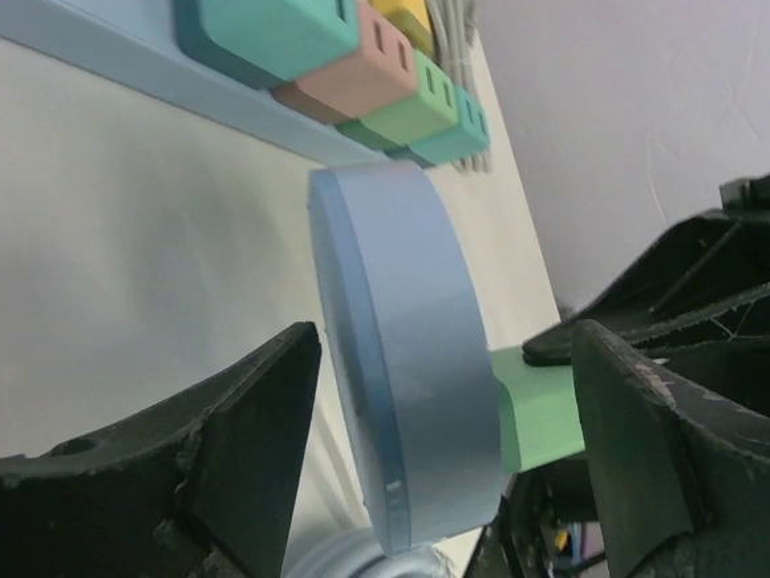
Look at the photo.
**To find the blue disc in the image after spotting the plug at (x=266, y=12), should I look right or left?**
Right

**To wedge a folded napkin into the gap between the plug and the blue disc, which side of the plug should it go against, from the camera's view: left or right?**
Right

